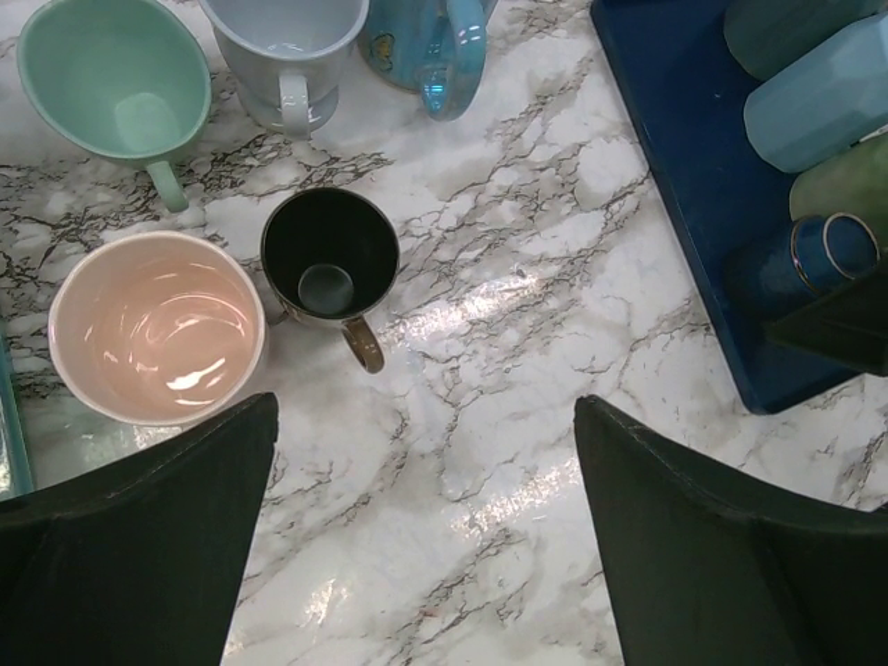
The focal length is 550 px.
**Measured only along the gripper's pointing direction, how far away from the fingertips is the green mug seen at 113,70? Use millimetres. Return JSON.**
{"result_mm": 239}

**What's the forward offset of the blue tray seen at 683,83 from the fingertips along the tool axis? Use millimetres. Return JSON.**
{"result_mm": 371}

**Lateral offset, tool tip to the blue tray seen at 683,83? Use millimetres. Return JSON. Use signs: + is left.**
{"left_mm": -203}

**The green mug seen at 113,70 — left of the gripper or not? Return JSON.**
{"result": true}

